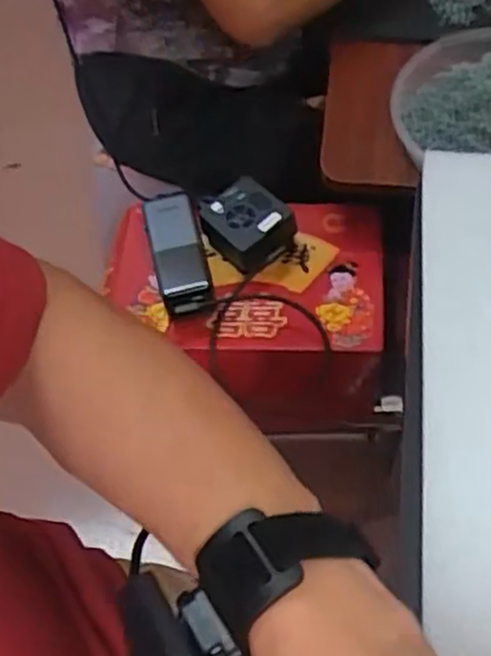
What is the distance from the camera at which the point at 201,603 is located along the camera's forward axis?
28.8 centimetres

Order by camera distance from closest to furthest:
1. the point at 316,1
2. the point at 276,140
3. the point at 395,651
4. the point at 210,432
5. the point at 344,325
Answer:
the point at 395,651, the point at 210,432, the point at 344,325, the point at 316,1, the point at 276,140

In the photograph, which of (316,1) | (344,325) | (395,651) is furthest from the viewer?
(316,1)

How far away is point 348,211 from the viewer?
0.849 m

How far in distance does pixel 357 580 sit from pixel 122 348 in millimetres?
146

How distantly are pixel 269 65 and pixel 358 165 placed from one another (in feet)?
1.065

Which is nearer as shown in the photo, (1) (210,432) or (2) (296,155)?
(1) (210,432)

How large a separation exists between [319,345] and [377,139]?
0.222 meters

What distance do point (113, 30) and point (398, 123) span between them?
0.373 meters

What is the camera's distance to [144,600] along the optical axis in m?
0.300

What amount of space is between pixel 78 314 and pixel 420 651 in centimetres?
20.7

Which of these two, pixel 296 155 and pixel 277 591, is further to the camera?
pixel 296 155

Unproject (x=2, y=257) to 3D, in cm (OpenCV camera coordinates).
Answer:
(-10.9, -3.1, 34.3)

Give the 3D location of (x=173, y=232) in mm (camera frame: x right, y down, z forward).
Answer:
(-76, -101, 807)

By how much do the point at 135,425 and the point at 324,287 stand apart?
0.505 metres

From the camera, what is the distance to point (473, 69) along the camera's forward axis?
0.774 metres

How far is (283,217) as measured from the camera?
797mm

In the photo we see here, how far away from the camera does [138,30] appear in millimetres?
939

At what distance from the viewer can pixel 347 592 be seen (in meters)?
0.266

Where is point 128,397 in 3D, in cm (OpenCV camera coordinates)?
(-5.0, 3.0, 32.6)

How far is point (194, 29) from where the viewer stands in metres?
0.944

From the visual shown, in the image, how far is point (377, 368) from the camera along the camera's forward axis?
0.868m

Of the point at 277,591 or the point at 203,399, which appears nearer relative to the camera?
the point at 277,591
